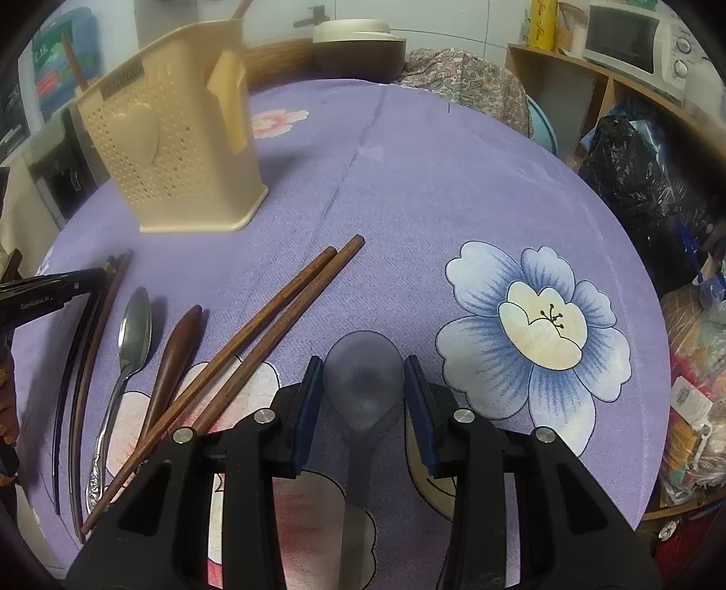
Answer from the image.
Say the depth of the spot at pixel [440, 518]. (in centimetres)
It's 8.5 cm away.
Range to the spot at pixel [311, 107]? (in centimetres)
37.4 cm, roughly.
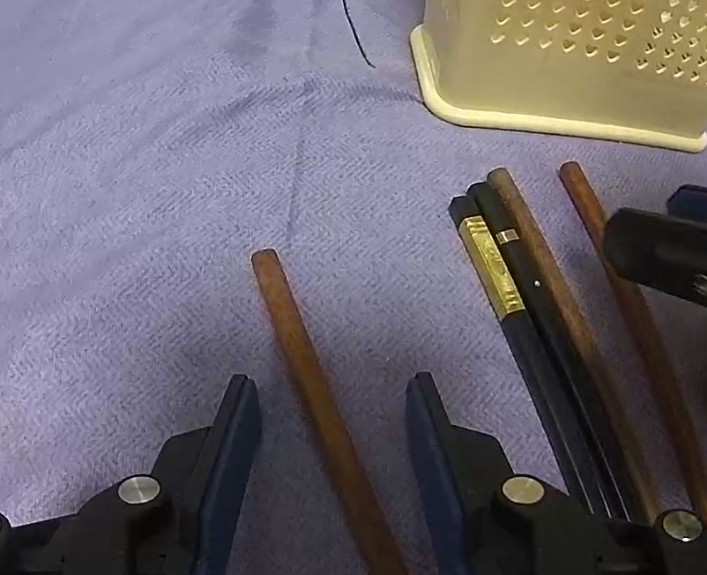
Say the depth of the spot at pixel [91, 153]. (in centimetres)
It's 16.1 cm away.
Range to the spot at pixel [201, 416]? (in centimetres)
12.4 cm, roughly.
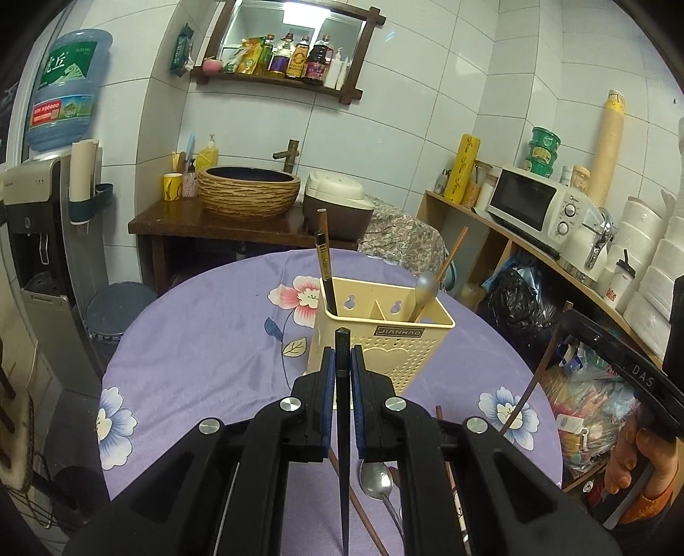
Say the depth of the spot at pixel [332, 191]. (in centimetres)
It's 74.2 cm away.
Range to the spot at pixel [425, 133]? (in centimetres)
114.7 cm, roughly.
